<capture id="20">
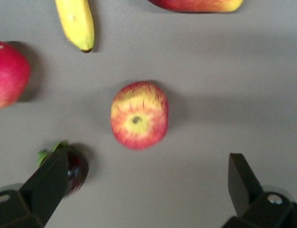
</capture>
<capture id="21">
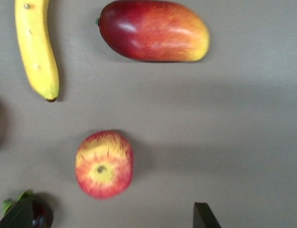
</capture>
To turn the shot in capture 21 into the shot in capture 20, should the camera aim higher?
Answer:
No
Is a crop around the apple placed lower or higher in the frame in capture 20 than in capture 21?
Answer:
Higher
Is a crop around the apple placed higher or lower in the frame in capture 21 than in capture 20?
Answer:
Lower
